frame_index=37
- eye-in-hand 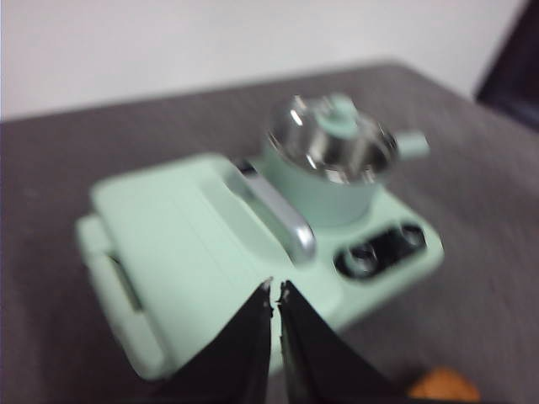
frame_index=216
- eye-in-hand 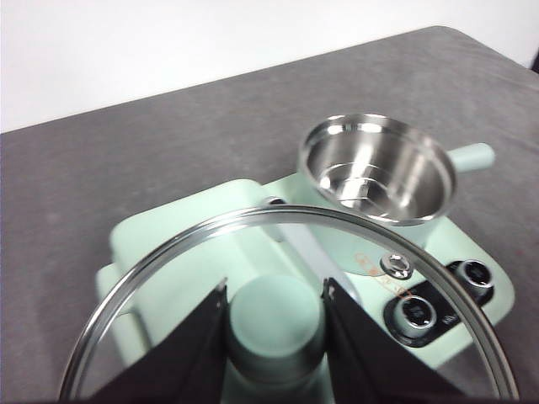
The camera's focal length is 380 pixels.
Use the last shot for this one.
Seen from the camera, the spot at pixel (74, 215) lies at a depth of 478 mm.
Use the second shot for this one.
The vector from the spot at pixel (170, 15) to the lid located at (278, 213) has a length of 519 mm.
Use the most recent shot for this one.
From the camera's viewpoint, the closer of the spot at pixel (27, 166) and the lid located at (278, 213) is the lid located at (278, 213).
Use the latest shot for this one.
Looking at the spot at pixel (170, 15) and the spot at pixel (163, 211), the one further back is the spot at pixel (170, 15).
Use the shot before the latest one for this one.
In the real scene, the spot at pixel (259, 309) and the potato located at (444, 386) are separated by 324 mm, point to point.
